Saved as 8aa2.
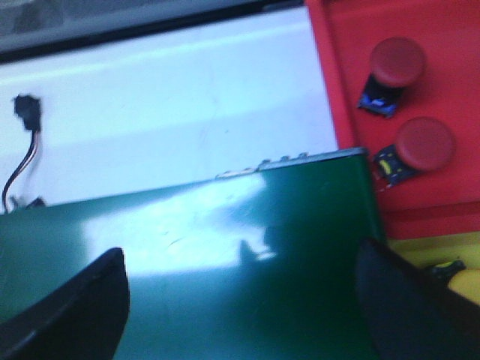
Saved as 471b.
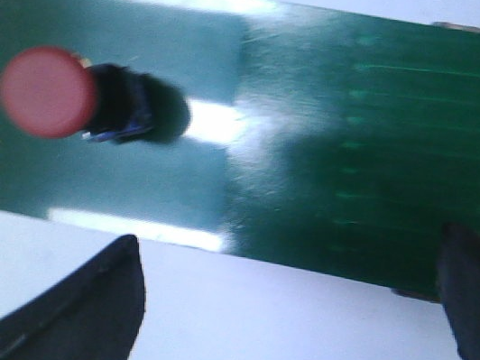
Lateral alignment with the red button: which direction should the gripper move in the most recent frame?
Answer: left
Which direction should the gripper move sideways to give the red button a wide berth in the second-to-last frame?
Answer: left
